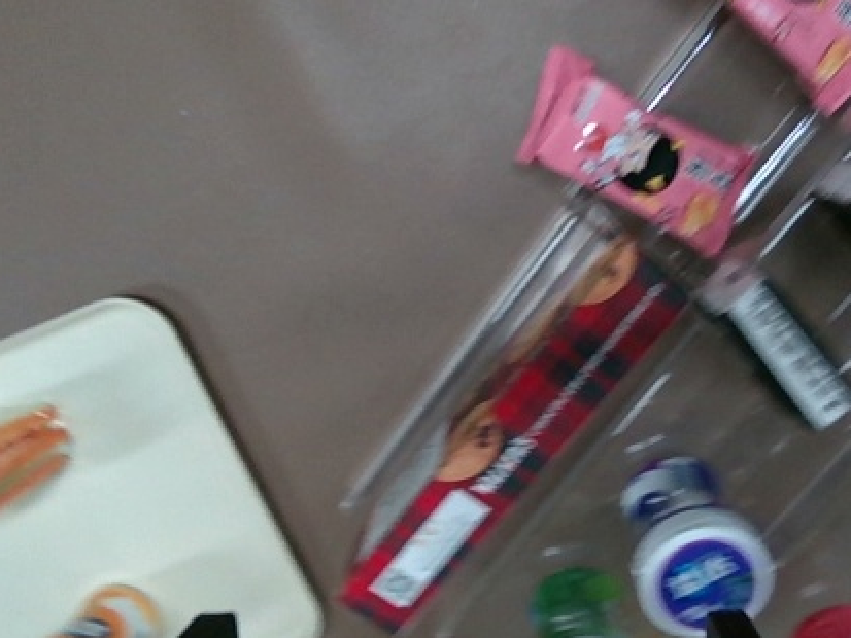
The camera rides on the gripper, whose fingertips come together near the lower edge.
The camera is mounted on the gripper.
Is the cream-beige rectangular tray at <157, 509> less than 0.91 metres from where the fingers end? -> yep
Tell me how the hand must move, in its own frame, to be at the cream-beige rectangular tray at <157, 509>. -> left: 0.236 metres, then down: 0.099 metres, then forward: 0.351 metres
